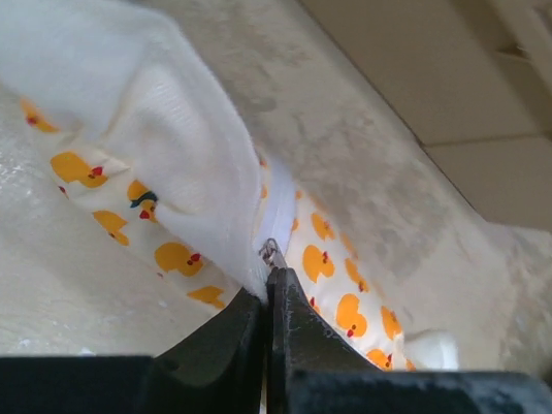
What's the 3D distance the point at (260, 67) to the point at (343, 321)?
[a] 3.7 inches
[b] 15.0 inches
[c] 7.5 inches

[c] 7.5 inches

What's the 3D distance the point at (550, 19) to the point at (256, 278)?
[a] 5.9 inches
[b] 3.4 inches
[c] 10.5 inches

[a] 5.9 inches

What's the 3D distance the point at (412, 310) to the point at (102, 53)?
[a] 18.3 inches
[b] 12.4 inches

[b] 12.4 inches

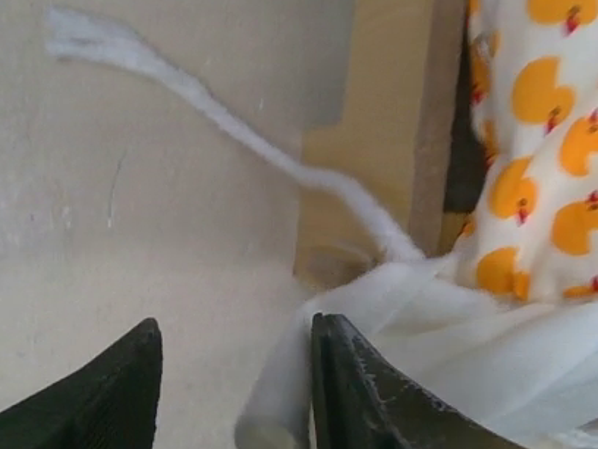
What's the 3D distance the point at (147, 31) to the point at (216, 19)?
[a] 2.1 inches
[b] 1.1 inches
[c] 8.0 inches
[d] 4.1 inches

[b] 1.1 inches

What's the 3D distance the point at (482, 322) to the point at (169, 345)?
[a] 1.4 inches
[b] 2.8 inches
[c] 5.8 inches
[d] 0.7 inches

[c] 5.8 inches

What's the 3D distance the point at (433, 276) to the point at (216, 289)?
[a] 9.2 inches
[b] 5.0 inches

[b] 5.0 inches

